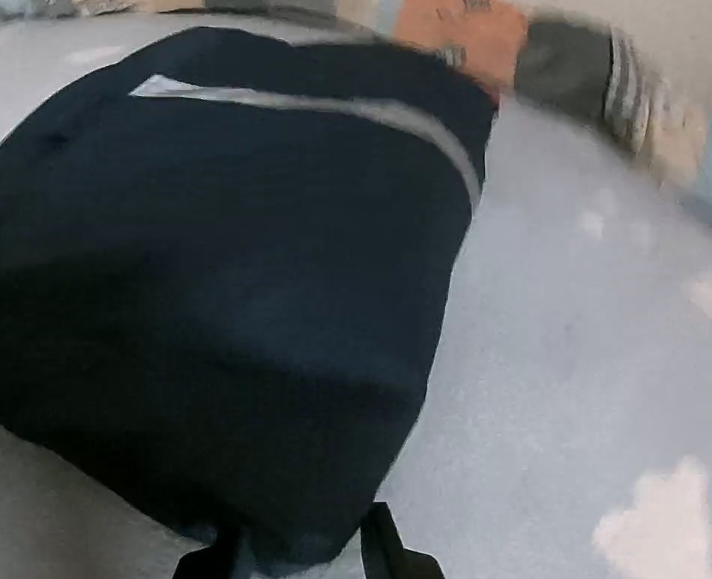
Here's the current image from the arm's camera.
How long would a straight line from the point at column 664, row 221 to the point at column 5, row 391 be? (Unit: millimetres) 545
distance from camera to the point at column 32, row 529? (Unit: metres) 0.105
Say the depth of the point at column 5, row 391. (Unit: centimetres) 12.1
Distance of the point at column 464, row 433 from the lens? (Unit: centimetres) 16.8
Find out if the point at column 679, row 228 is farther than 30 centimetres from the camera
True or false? true
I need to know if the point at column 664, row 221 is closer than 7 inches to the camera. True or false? false
